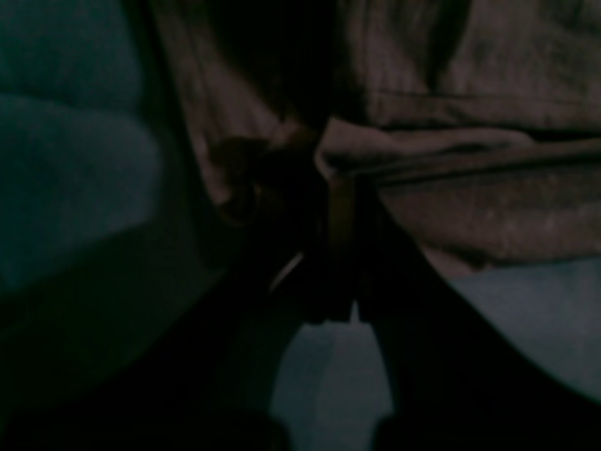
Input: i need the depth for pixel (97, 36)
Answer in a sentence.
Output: The distance between the camera and pixel (97, 36) comes out to 109 mm.
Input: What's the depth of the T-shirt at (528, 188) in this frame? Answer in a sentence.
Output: Relative to the camera, the T-shirt at (528, 188) sits at a depth of 118 mm.
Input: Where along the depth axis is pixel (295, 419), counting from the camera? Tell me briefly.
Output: Pixel (295, 419) has a depth from the camera of 117 mm.
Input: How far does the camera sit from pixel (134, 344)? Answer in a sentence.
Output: Seen from the camera, pixel (134, 344) lies at a depth of 112 mm.
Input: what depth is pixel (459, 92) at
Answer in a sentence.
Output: As far as I can tell, pixel (459, 92) is 109 mm from the camera.
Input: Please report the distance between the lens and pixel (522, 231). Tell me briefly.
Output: The z-distance from the camera to pixel (522, 231) is 118 mm.
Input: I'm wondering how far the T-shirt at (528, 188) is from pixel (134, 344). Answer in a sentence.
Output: A string stretched from pixel (134, 344) to the T-shirt at (528, 188) would measure 146 mm.
